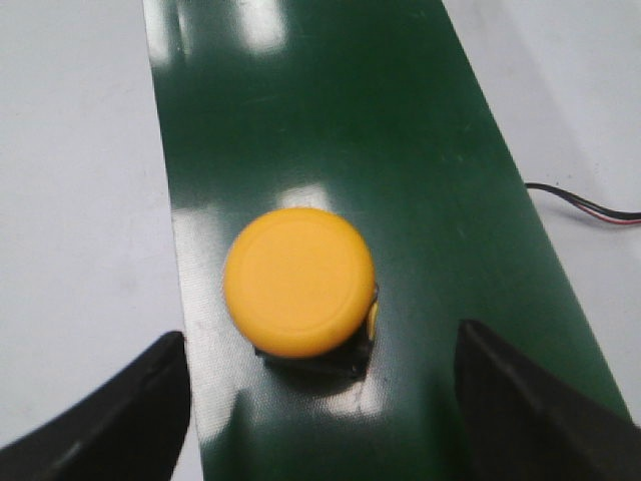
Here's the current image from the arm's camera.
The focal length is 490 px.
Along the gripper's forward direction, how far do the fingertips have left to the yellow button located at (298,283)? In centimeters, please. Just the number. 1.1
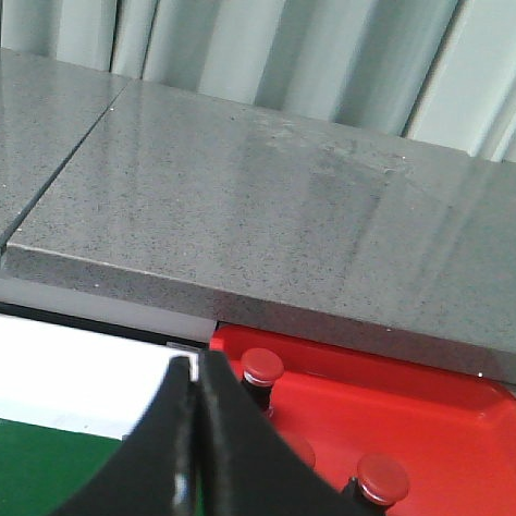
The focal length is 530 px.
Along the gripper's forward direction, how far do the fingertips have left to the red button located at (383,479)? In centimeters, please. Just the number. 21.3
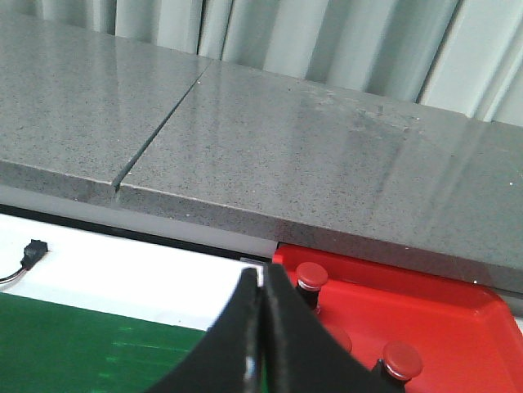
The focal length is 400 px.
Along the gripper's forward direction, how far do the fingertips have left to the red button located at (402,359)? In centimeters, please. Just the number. 21.3
